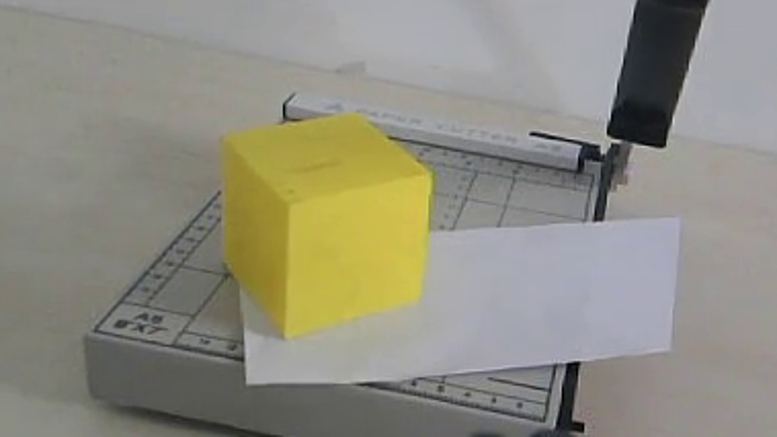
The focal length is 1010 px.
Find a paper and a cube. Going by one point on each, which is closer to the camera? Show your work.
Paper: pixel (573, 292), depth ≈ 43.1 cm
Cube: pixel (326, 200), depth ≈ 36.2 cm
Compare the depths: 36.2 < 43.1
Closer to the camera: cube
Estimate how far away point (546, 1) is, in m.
0.655
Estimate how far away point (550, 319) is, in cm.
41.4
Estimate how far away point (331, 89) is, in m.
0.684
